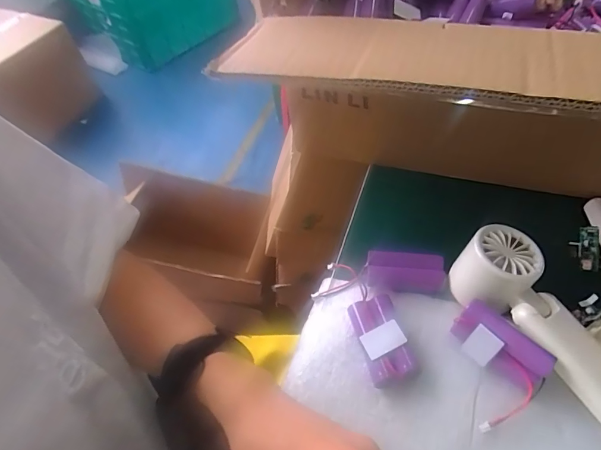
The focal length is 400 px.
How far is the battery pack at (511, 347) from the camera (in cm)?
28.7
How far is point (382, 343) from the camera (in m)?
0.295
